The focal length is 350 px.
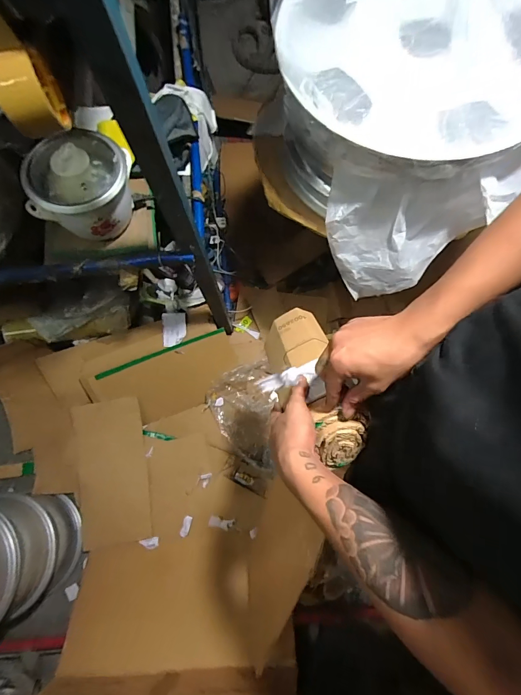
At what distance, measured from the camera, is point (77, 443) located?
1.42m

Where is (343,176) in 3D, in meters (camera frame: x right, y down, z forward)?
(0.150, -0.310, 0.633)

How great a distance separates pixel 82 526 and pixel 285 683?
0.91m

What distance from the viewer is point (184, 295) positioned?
54.45 inches

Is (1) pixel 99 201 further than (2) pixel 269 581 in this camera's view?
No

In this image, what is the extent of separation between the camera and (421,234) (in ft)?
2.32

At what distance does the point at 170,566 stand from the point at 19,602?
47.7 centimetres

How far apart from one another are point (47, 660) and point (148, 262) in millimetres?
1470

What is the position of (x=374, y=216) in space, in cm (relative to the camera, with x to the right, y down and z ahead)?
(21.5, -24.6, 65.5)

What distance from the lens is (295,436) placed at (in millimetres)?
405

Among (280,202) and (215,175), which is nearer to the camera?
(280,202)

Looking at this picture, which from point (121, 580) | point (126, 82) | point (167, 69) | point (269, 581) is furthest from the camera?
point (167, 69)

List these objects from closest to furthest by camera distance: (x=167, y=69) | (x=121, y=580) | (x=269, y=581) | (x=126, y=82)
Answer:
1. (x=126, y=82)
2. (x=269, y=581)
3. (x=121, y=580)
4. (x=167, y=69)

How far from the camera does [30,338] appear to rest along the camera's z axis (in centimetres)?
134.1

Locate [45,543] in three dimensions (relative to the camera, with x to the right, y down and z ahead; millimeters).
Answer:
(-771, 703, 1253)

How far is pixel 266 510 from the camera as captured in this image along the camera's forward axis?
48.83 inches

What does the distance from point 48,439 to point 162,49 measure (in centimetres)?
177.9

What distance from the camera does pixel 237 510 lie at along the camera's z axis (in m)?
1.30

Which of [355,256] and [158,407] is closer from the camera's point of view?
[355,256]

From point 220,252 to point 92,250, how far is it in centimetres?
67.3

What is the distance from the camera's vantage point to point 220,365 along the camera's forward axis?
1.50 metres

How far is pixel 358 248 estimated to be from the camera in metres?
0.70

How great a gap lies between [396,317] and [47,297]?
4.595ft
